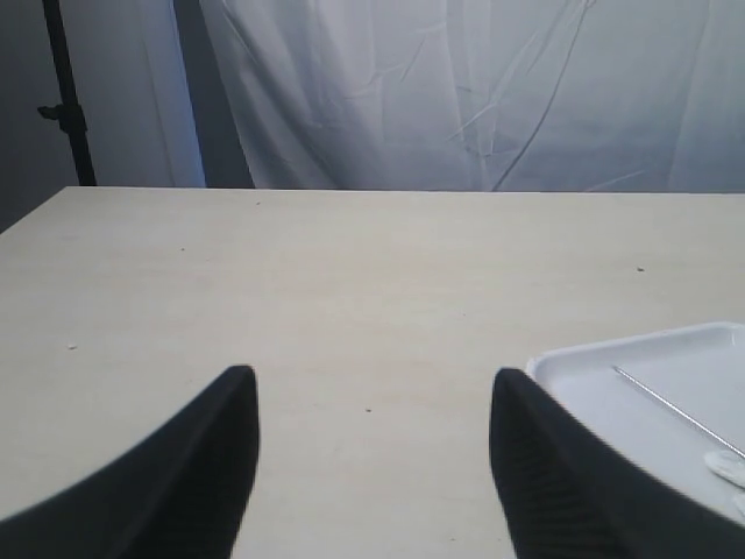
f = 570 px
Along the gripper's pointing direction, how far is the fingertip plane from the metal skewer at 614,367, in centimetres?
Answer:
Approx. 24.6 cm.
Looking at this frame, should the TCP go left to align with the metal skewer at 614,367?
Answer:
no
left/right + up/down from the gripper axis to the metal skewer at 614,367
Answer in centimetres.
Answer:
16.6 cm right and 14.3 cm down.
